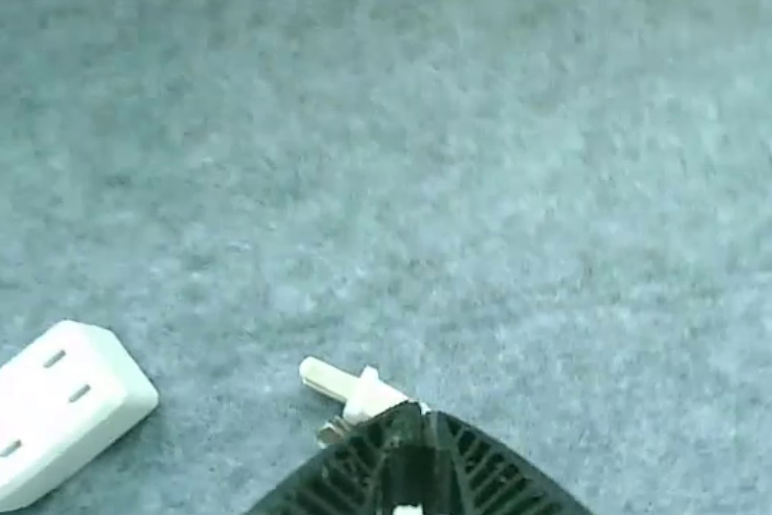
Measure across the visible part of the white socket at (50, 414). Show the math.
Actual size ≈ 3.4 cm
Endpoints: (9, 362), (88, 462)
Size in pixels = √((88 − 9)² + (462 − 362)²) = 127 px
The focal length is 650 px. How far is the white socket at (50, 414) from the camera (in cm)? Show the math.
Depth = focal length × actual size / size in pixels = 650 × 3.4 / 127 = 17.4 cm
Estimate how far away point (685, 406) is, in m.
0.195
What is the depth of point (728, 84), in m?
0.218
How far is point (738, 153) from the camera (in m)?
0.213
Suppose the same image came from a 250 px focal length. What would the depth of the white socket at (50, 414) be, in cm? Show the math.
Depth = focal length × actual size / size in pixels = 250 × 3.4 / 127 = 6.7 cm
